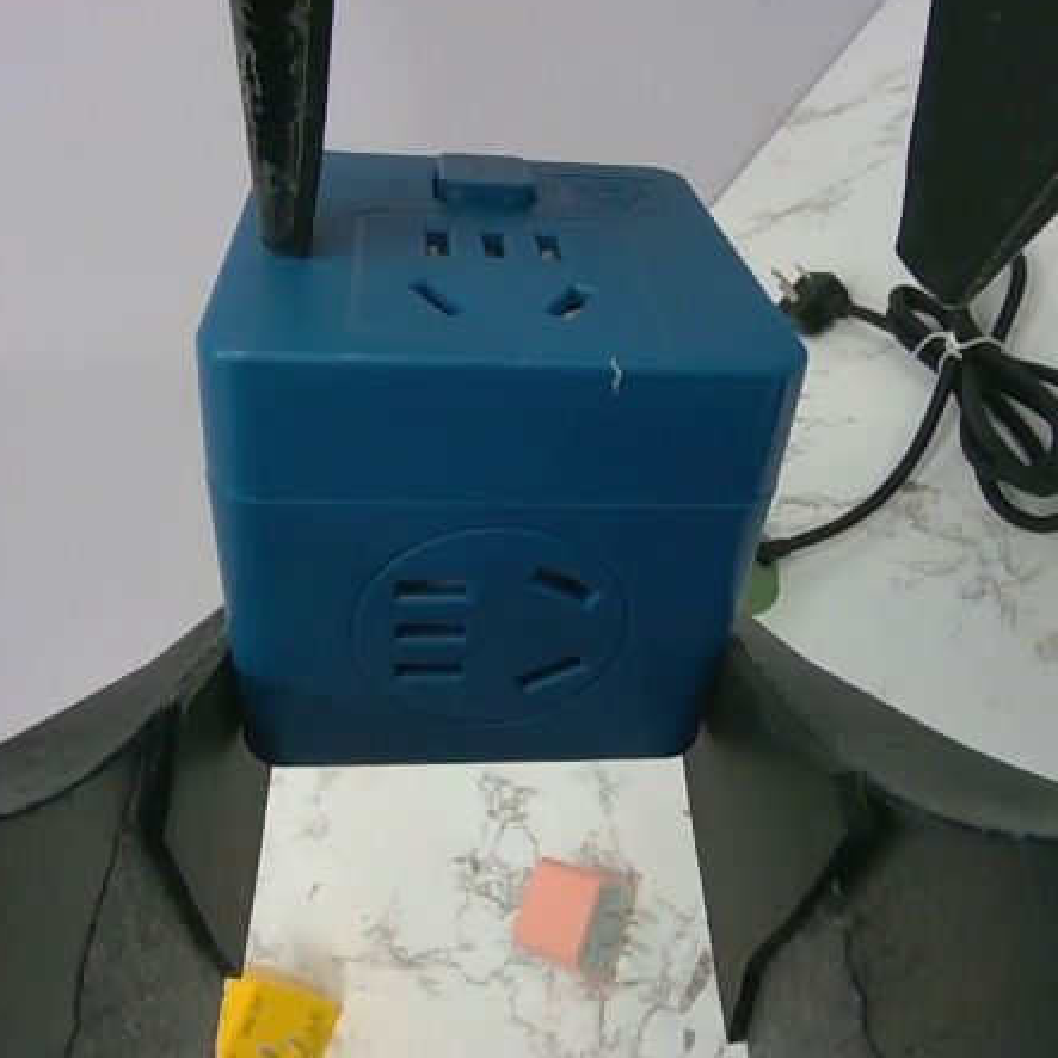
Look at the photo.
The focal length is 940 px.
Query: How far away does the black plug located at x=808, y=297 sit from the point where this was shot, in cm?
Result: 53.4 cm
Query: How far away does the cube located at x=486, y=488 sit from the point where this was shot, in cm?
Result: 9.3 cm
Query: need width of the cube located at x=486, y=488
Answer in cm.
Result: 5.7 cm
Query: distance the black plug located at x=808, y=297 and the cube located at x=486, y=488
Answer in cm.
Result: 48.8 cm
